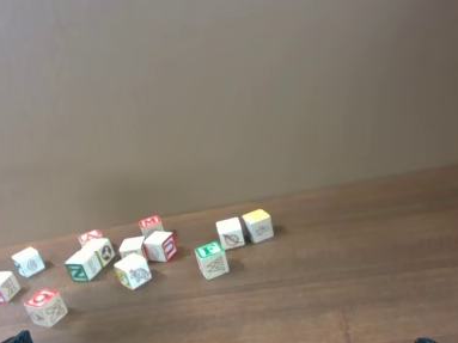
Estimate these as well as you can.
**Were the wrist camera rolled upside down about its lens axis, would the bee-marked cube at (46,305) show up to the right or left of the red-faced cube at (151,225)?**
Right

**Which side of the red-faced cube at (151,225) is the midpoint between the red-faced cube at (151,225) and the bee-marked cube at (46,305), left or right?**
Left

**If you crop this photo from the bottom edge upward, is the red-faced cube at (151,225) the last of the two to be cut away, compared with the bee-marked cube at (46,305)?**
Yes

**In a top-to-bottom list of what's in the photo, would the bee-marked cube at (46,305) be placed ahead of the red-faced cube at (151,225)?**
No

